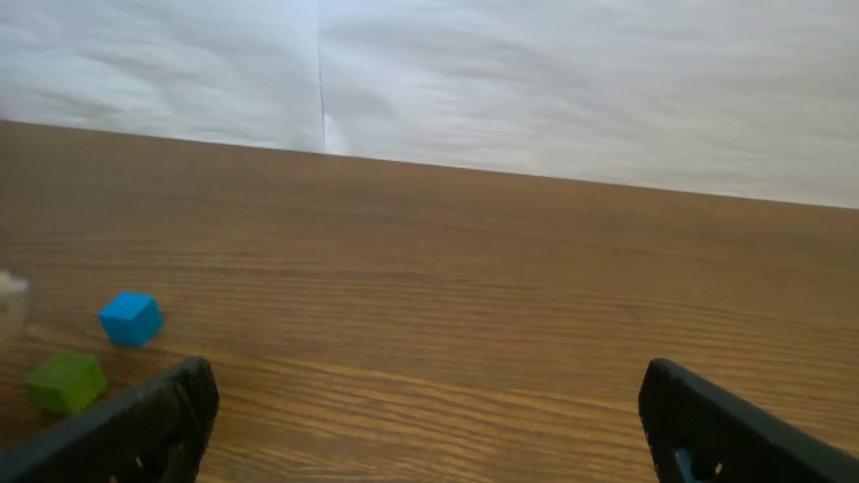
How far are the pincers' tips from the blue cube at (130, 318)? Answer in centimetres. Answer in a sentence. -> The straight-line distance between the gripper tips and the blue cube at (130, 318) is 30.2 cm.
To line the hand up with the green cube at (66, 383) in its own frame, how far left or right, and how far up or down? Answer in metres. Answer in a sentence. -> The alignment correction needed for the green cube at (66, 383) in the gripper's frame is 0.216 m left and 0.120 m down.
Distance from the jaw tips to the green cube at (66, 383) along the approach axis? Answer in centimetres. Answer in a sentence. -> In the gripper's forward direction, the gap from the tips to the green cube at (66, 383) measures 11.2 cm.
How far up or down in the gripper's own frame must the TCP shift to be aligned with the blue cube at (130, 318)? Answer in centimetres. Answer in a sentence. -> The up/down move of the end effector in its own frame that lines it up with the blue cube at (130, 318) is 12.0 cm down.
